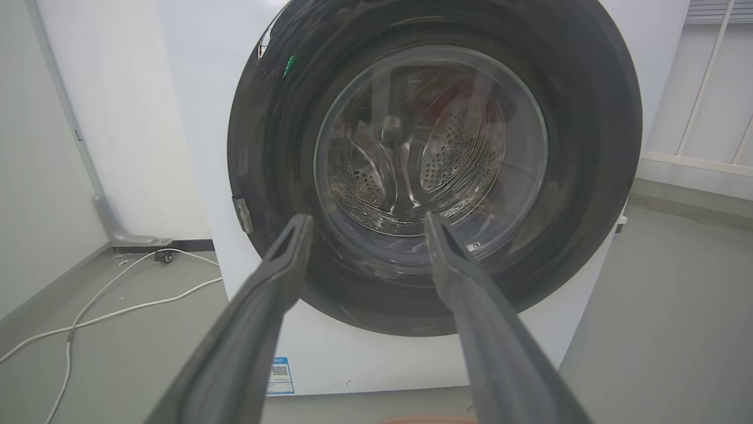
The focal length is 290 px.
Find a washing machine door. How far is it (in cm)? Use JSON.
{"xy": [276, 146], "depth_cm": 33.9}
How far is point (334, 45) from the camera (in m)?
0.294
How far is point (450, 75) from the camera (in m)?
0.358
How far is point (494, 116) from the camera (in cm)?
39.4
